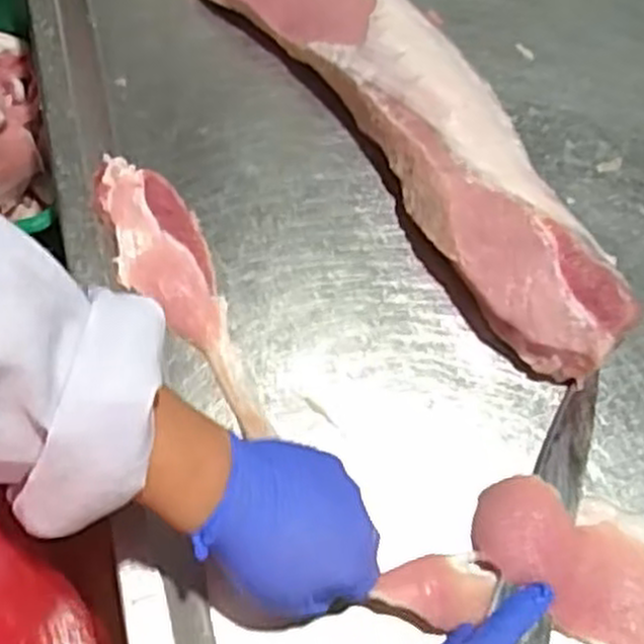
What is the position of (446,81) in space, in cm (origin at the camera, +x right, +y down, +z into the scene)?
(9.7, -18.8, 62.5)

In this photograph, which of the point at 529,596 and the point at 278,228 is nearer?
the point at 529,596

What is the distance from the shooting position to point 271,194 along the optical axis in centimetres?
64.1

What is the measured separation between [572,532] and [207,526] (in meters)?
0.241

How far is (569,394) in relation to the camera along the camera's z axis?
1.928 ft

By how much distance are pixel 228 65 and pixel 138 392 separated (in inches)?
16.31

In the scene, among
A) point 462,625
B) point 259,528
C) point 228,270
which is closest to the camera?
point 259,528

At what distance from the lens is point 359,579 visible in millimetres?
457

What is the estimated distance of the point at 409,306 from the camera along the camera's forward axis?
610 millimetres

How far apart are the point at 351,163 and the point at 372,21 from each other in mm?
116

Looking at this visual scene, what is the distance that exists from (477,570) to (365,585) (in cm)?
9.7

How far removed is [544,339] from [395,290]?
4.57 inches

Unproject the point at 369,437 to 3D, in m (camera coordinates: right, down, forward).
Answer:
(0.033, 0.080, 0.569)

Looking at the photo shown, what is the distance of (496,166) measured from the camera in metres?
0.605

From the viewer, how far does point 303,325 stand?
0.601m

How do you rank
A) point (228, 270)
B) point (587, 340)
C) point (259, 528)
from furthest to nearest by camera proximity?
point (228, 270), point (587, 340), point (259, 528)

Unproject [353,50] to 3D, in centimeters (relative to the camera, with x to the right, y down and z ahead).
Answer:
(2.6, -22.1, 64.8)

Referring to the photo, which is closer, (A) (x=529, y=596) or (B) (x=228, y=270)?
(A) (x=529, y=596)

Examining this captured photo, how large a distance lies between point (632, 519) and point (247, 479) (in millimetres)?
274

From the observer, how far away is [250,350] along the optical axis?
59.0 cm

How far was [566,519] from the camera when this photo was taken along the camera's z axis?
20.92 inches

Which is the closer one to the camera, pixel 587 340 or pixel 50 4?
pixel 587 340

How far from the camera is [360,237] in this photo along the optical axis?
0.635 m
